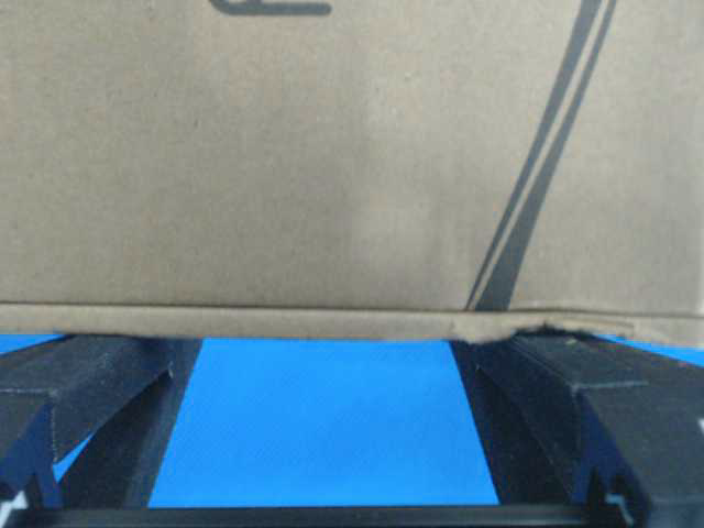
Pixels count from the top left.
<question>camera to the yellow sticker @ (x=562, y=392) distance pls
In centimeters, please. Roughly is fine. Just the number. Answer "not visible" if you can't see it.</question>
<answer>not visible</answer>
